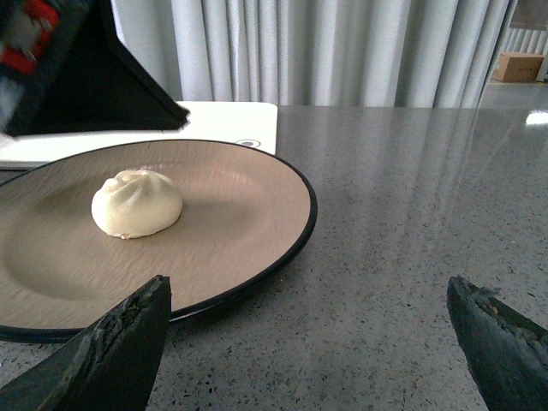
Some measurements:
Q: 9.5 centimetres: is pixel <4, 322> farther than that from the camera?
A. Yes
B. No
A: A.
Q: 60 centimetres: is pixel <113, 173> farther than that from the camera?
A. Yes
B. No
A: B.
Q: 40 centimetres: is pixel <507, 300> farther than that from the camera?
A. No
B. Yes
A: A.
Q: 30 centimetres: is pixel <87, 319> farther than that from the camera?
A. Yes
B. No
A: B.
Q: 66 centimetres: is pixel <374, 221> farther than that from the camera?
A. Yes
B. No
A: B.
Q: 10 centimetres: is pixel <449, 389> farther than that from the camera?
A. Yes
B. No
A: A.
